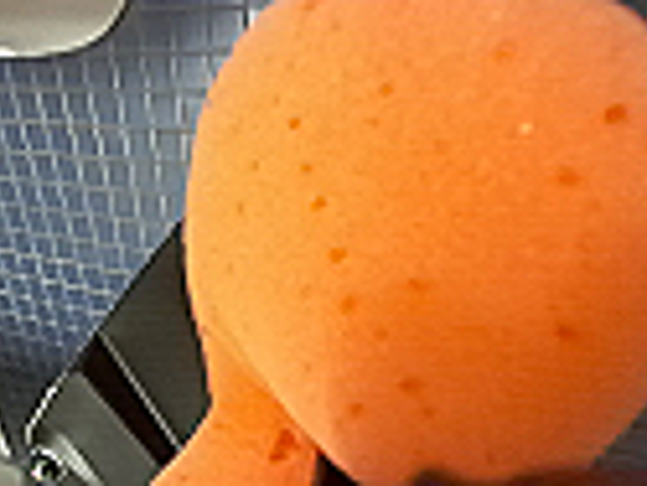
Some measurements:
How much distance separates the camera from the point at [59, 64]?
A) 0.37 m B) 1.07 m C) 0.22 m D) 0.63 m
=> D)
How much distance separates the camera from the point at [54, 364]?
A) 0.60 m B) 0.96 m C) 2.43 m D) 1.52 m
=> B)
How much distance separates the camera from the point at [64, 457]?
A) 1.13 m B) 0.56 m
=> B)
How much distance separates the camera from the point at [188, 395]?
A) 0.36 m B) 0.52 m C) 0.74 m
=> B)
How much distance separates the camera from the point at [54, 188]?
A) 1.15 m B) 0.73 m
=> B)
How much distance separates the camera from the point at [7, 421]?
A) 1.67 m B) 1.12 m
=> B)
